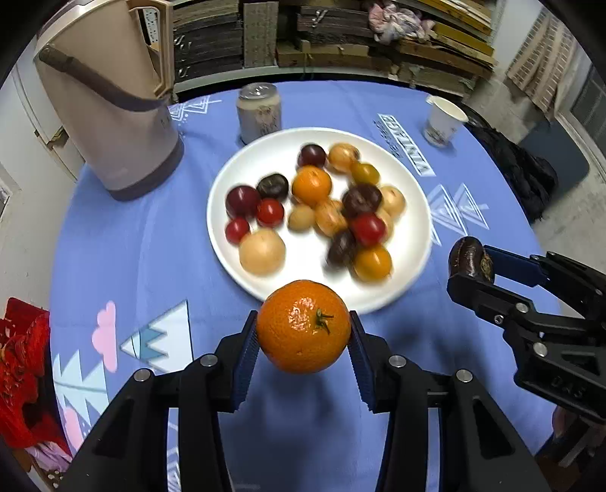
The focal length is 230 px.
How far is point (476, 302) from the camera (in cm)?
9.7
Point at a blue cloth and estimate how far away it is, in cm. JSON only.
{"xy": [299, 433], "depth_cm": 18.0}
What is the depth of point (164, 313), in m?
0.22
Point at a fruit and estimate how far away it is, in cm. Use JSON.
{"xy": [303, 328], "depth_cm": 9.2}
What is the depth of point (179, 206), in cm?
27.6
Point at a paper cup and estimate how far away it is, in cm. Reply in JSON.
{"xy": [447, 117], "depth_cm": 29.0}
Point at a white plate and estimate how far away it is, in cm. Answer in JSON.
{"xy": [274, 152], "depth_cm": 29.2}
